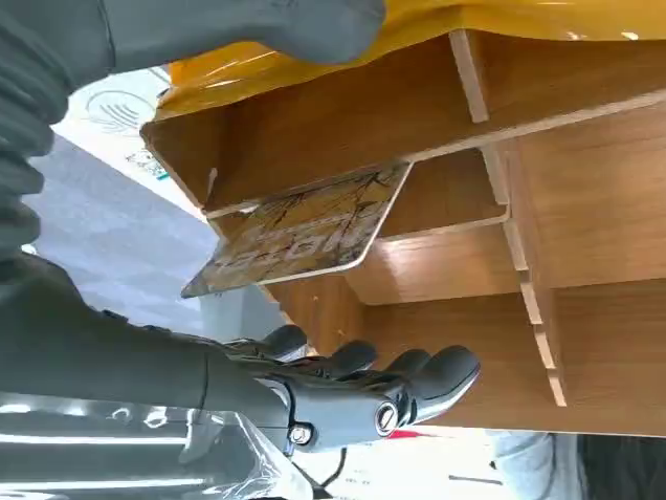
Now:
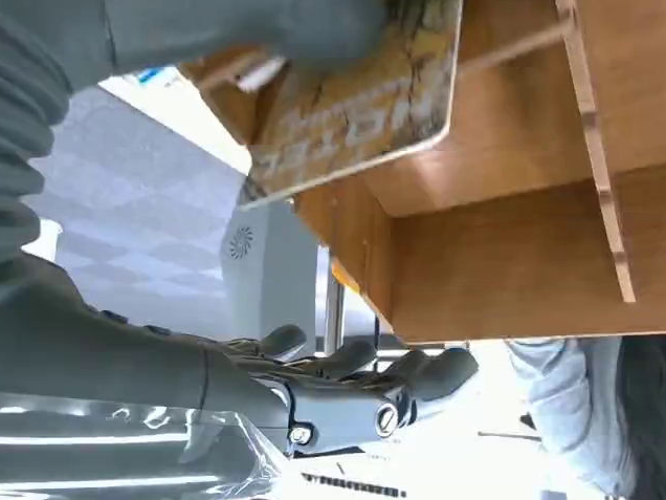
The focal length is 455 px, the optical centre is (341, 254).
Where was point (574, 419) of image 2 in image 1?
[537, 476]
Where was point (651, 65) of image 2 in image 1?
[579, 214]
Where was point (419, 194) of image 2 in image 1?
[391, 289]
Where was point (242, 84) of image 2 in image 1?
[244, 210]
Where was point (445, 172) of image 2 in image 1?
[413, 274]
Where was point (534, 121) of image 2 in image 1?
[488, 243]
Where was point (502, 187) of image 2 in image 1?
[462, 289]
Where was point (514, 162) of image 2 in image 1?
[472, 272]
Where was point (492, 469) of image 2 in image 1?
out of view
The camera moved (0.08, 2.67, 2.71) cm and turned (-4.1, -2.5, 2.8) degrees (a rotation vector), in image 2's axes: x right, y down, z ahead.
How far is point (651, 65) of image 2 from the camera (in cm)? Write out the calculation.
In image 1: (579, 214)
Lens distortion: small
Without the rotation = (579, 214) rotated by (4.1, 2.5, -2.8) degrees = (604, 167)
Shift in y = 167 - 65 = 102 px
Pixels from centre = 167 - 254 = -87 px
Depth = (focal length * move down - pixels from centre * move ahead) / shift = (455 * 2.67 - (-87) * 2.71) / 102 = (1214.85 - (-235.77)) / 102 = 1450.62 / 102 = 14.2 cm
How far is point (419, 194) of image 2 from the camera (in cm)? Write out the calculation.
In image 1: (391, 289)
Lens distortion: small
Without the rotation = (391, 289) rotated by (4.1, 2.5, -2.8) degrees = (412, 254)
Shift in y = 254 - 194 = 60 px
Pixels from centre = 254 - 254 = 0 px
Depth = (focal length * move down - pixels from centre * move ahead) / shift = (455 * 2.67 - 0 * 2.71) / 60 = (1214.85 - 0) / 60 = 1214.85 / 60 = 20.2 cm
